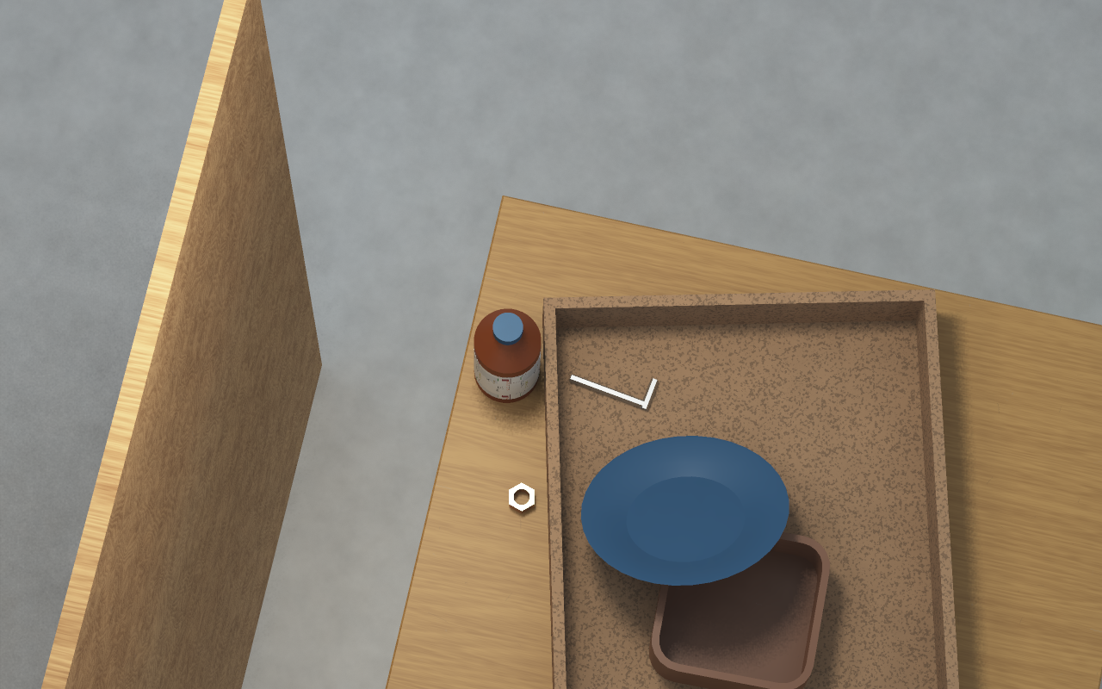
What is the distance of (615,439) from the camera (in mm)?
3533

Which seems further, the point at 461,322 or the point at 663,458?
the point at 461,322

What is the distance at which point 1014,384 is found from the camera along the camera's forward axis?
11.682ft

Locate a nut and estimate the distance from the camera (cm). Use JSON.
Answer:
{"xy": [519, 489], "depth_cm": 350.8}

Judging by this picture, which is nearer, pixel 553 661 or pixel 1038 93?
pixel 553 661

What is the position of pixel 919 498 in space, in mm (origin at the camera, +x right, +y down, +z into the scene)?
(377, 158, 3522)

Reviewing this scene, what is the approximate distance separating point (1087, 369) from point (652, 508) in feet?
1.603

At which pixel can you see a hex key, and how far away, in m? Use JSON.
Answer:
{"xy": [619, 394], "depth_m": 3.539}

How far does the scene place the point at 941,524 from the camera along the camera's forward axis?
344.1 centimetres

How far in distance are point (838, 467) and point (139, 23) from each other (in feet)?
4.832

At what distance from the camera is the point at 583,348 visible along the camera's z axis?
11.678 ft

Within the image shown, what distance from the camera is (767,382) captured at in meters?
3.553

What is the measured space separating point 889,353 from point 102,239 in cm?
134.6

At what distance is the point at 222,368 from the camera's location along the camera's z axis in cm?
353.4

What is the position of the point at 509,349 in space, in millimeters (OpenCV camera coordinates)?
(-41, 5, 3413)

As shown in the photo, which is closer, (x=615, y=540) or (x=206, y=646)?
(x=615, y=540)

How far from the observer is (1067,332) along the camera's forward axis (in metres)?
3.577

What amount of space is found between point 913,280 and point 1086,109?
33.8cm

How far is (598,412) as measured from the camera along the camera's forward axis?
354.1 centimetres
